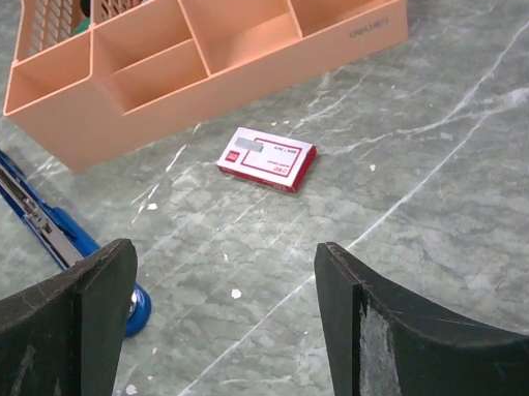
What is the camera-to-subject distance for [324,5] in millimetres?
388

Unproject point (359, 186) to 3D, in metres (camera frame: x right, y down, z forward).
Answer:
(0.067, -0.008, 0.321)

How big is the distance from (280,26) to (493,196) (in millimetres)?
222

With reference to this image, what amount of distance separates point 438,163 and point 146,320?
23.1cm

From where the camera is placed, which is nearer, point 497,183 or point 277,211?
point 497,183

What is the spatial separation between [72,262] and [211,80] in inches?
7.06

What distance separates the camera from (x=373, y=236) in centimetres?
29.9

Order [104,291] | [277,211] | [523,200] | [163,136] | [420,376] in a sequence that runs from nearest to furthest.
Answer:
[420,376] < [104,291] < [523,200] < [277,211] < [163,136]

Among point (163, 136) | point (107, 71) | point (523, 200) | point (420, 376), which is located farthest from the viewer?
point (163, 136)

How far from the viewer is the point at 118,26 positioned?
14.62 inches

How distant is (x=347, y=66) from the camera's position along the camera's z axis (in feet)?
1.247

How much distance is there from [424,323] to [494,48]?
1.088ft

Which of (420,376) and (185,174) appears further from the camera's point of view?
(185,174)

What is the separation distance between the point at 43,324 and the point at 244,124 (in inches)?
12.45

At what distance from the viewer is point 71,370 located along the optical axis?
91 millimetres

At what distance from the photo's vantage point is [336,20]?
396mm

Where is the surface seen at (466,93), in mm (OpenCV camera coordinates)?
(146, -76, 332)

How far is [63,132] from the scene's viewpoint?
375 mm

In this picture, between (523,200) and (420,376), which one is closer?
(420,376)

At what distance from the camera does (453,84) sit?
339mm

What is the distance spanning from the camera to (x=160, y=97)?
1.297ft

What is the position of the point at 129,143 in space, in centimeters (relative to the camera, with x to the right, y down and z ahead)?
(-12.3, -5.0, 40.1)

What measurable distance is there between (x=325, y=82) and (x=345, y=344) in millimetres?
305
